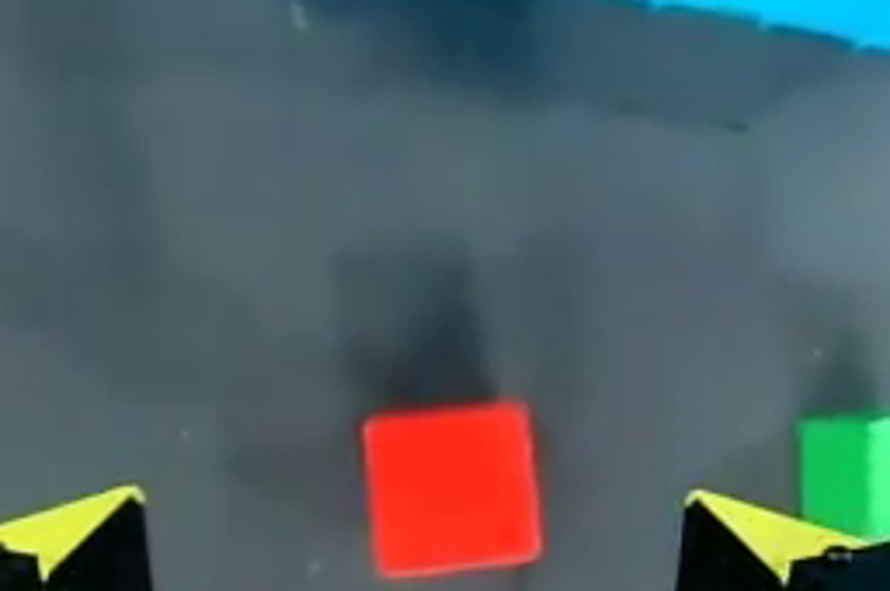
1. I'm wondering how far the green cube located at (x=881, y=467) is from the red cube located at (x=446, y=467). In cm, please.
Approximately 9.9 centimeters.
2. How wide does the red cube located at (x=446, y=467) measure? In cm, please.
Approximately 3.0 centimeters.
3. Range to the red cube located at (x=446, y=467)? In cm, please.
Approximately 12.7 centimeters.
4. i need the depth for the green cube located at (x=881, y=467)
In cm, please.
Approximately 13.3 centimeters.
